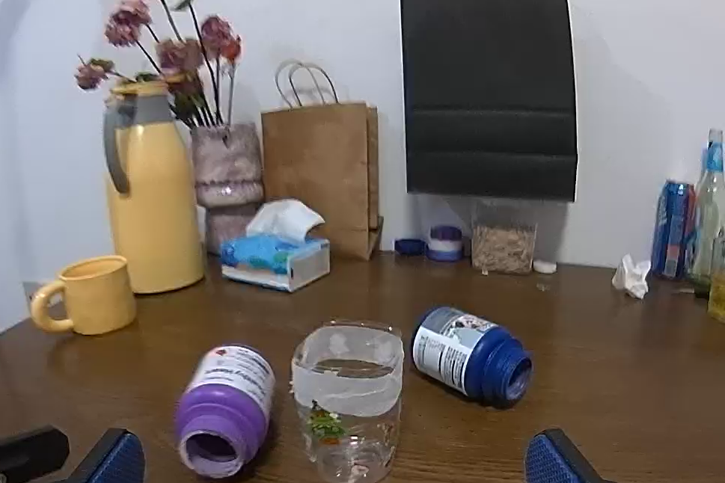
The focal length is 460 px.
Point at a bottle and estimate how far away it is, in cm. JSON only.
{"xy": [225, 409], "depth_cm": 27.7}
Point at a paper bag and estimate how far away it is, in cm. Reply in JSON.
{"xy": [320, 179], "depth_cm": 76.3}
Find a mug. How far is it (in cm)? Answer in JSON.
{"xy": [87, 296], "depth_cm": 49.5}
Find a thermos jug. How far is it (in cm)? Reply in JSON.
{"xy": [151, 190], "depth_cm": 59.4}
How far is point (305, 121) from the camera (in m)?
0.746
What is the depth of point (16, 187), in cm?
113.4
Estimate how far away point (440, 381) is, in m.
0.381
